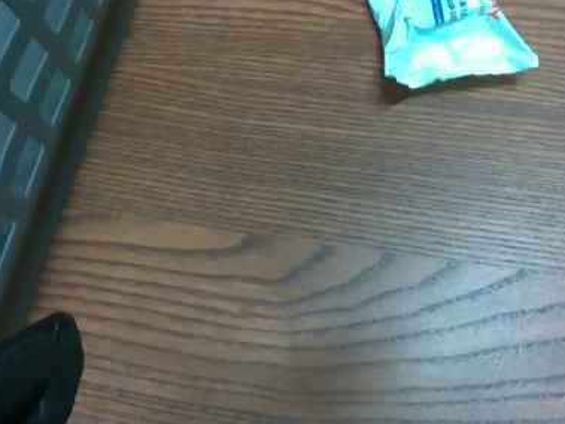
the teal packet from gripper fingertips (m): 0.196
